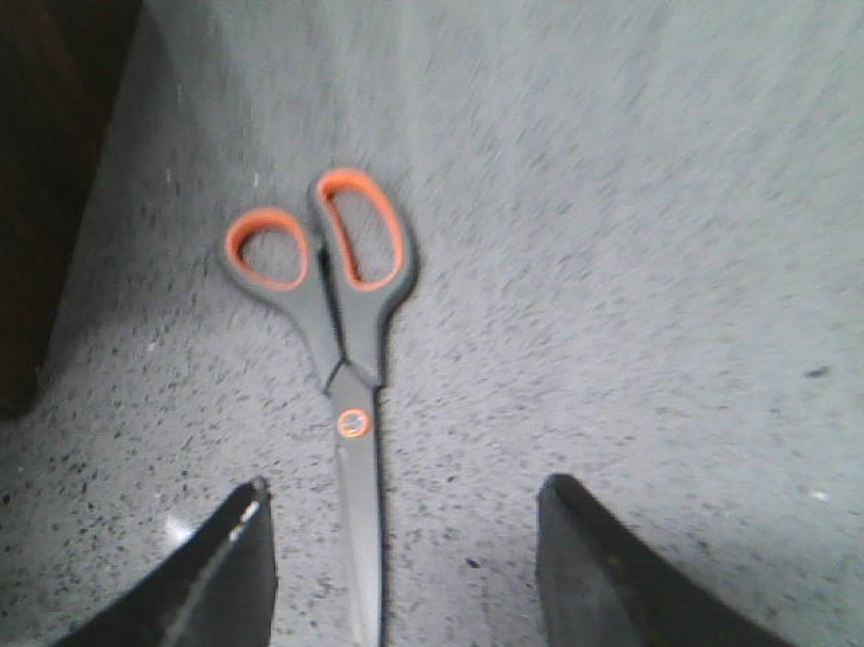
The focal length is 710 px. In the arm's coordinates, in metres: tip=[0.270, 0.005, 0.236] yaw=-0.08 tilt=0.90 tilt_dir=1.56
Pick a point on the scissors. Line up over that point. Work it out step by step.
Scissors: pixel (341, 312)
Going straight down, the gripper lands at: (444, 640)
Gap right in the picture ≈ -0.032 m
Gap up in the picture ≈ 0.117 m
Picture right, in the arm's axes = (cos(yaw), sin(yaw)) = (cos(-0.08), sin(-0.08)) = (0.997, -0.080)
Picture up, in the arm's axes = (-sin(yaw), cos(yaw)) = (0.080, 0.997)
Move = gap right × picture right + gap up × picture up = -0.032 × (0.997, -0.080) + 0.117 × (0.080, 0.997) = (-0.023, 0.119) m
Goal = tip + move = (0.270, 0.005) + (-0.023, 0.119) = (0.247, 0.124) m
Length of the move = √((-0.023)² + 0.119²) = 0.121 m
Lined up already (within 0.02 m)? 0.121 ≥ 0.02, so no
